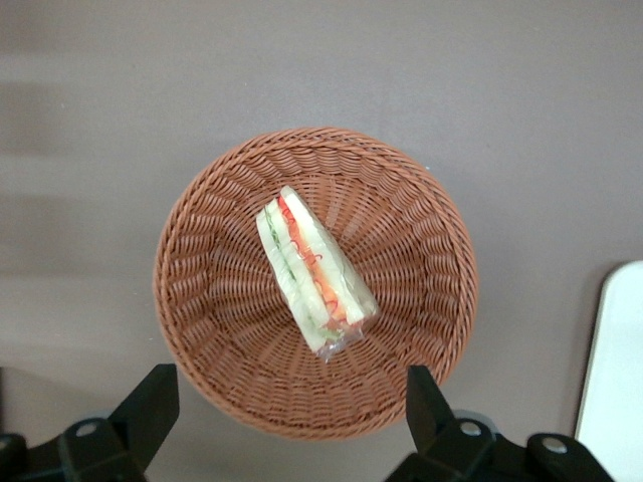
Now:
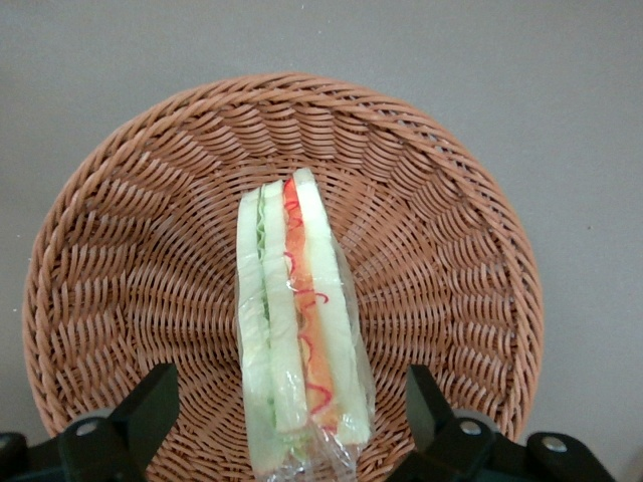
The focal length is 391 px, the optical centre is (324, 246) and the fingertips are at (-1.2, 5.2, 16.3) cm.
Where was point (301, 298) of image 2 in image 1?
[308, 261]
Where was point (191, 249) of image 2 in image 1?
[239, 261]
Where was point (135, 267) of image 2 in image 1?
[210, 284]
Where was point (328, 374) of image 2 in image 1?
[332, 292]
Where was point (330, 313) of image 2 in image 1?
[325, 263]
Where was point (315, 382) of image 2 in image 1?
[328, 300]
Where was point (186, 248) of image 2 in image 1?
[235, 261]
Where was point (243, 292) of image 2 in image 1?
[276, 271]
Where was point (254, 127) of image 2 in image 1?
[246, 174]
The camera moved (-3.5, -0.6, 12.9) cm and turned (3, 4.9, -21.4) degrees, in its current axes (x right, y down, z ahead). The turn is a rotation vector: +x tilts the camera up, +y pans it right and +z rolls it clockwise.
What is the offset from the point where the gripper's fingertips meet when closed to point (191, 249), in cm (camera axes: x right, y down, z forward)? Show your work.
Match in image 1: (239, 261)
Lens distortion: small
Corrected for the turn = (239, 261) rotated by (-3, -4.9, 21.4) degrees = (200, 243)
Shift in x = 200 - 191 = 9 px, too small to triangulate
Depth ~ 25.5 cm
Right of the camera = (x - centre x) * depth / focal length = (191 - 324) * 25.5 / 391 = -8.7 cm
Down from the camera = (y - centre y) * depth / focal length = (249 - 246) * 25.5 / 391 = 0.2 cm
From the fingertips = (right, down, depth) - fingertips = (-8.7, 0.2, 25.5) - (-1.2, 5.2, 16.3) = (-7.5, -5.0, 9.2) cm
Between the fingers? no
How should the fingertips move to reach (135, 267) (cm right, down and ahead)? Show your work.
Match in image 1: (210, 284)
Lens distortion: small
Corrected for the turn = (210, 284) rotated by (-3, -4.9, 21.4) degrees = (163, 254)
Shift in x = 163 - 135 = 28 px
Pixels from centre = 163 - 324 = -161 px
Depth = (focal length * move right - pixels from centre * move ahead) / shift = (391 * (-3.5) - (-161) * 12.9) / 28 = (-1368.5 - (-2076.9)) / 28 = 708.4 / 28 = 25.3 cm
Right of the camera = (x - centre x) * depth / focal length = (135 - 324) * 25.3 / 391 = -12.2 cm
Down from the camera = (y - centre y) * depth / focal length = (267 - 246) * 25.3 / 391 = 1.4 cm
From the fingertips = (right, down, depth) - fingertips = (-12.2, 1.4, 25.3) - (-1.2, 5.2, 16.3) = (-11.0, -3.8, 9.0) cm
Between the fingers? no
